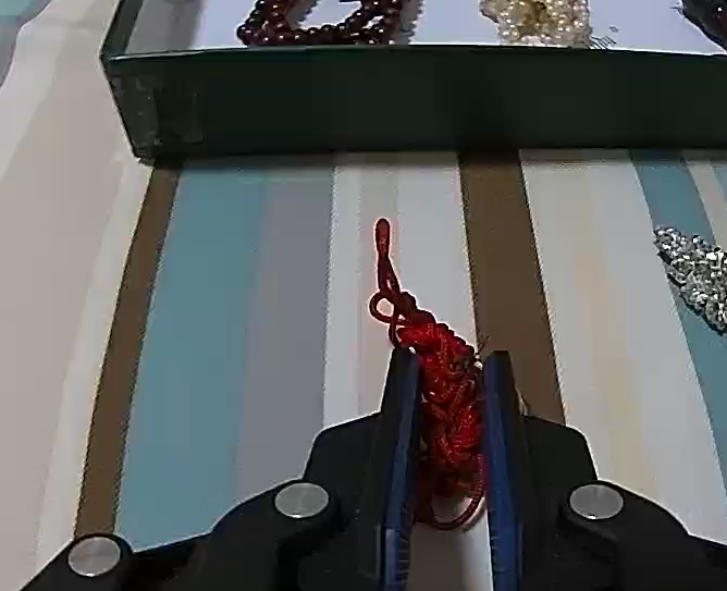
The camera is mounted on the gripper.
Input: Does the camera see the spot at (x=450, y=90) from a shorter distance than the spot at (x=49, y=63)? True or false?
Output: true
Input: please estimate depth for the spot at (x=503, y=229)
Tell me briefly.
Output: Roughly 159 millimetres from the viewpoint.
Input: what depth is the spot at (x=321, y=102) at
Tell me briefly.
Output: Maybe 155 millimetres.
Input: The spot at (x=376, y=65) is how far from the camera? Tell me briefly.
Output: About 146 millimetres.
